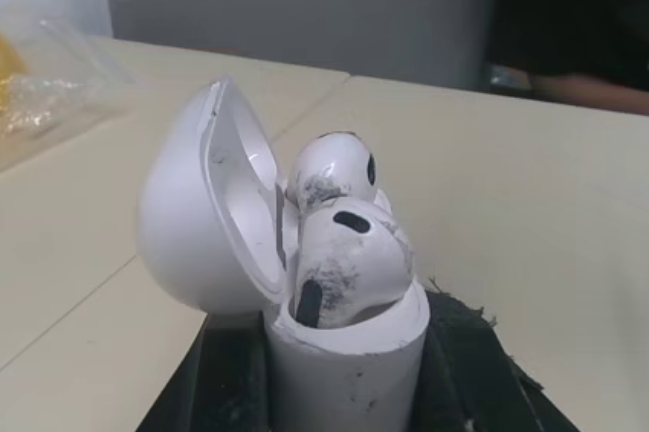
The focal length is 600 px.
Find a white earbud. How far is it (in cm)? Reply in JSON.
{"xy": [355, 270], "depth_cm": 6.6}
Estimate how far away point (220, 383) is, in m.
0.07
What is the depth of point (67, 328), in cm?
29.4
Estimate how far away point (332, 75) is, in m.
0.65
